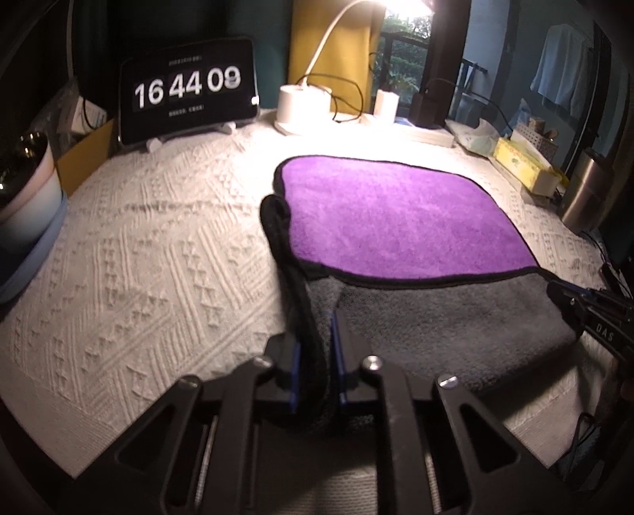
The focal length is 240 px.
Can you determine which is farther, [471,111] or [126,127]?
[471,111]

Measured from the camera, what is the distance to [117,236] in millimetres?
176

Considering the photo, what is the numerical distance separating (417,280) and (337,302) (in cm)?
6.8

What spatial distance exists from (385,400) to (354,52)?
47.1cm

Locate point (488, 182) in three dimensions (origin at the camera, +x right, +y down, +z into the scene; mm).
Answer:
(296, -124, 325)

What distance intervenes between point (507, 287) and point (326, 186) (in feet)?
0.667

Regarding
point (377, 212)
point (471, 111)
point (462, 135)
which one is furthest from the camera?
point (471, 111)

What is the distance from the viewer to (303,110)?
0.343 meters

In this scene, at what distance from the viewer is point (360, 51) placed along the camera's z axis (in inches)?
12.07

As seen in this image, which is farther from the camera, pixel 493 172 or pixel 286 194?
pixel 493 172

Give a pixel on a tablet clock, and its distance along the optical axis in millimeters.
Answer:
[190, 89], 296 millimeters

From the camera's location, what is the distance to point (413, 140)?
39.7 centimetres

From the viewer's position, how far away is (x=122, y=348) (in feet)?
0.375

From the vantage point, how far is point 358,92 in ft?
1.243

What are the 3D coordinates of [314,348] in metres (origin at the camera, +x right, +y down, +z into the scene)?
(-0.001, 0.043, 0.108)

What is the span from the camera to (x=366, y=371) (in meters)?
0.073

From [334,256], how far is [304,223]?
42 mm

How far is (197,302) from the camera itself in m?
0.147

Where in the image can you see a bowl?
(24, 194)

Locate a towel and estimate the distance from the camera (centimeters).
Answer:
(400,221), 21.7 centimeters
